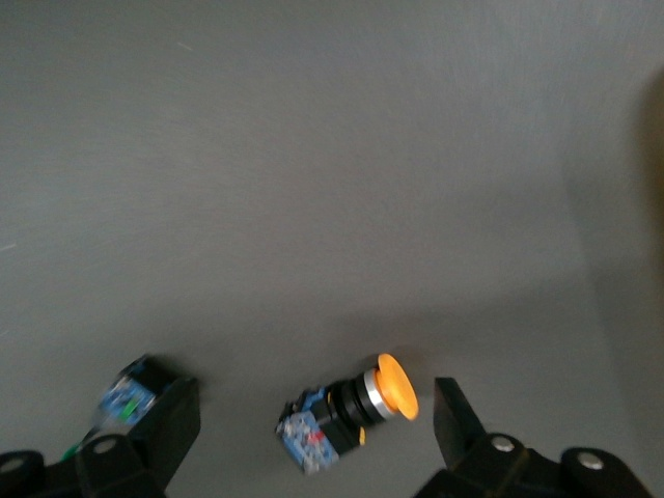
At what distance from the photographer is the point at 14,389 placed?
0.261 meters

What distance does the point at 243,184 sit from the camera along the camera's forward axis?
23.4 cm

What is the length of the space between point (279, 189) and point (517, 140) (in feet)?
0.449

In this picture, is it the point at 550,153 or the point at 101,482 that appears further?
the point at 550,153

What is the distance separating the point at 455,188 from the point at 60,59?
23.7 centimetres

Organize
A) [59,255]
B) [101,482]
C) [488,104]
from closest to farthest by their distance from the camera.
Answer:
1. [101,482]
2. [488,104]
3. [59,255]

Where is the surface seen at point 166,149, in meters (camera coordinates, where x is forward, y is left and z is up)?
(0.233, 0.098, 0.059)

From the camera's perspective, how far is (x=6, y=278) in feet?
0.819

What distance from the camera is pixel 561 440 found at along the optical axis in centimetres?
25.0

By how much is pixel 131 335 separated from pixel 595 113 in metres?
0.303

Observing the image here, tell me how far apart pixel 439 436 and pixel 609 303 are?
162 millimetres

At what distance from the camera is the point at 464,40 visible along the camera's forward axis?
8.51 inches

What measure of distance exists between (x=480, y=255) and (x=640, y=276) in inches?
3.69

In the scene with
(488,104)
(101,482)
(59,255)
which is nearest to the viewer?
(101,482)

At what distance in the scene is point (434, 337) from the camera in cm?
24.4

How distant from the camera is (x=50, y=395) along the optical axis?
0.857 feet

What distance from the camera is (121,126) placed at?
0.232 meters

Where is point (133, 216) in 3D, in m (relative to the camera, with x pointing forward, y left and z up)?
(0.240, 0.121, 0.021)

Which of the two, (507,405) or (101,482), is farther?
(507,405)

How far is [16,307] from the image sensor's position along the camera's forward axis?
0.828 ft

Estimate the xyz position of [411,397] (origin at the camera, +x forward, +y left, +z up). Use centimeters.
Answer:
(22.7, -4.3, -8.4)

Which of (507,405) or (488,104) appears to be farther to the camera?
(507,405)

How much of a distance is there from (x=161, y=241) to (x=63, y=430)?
0.485 ft
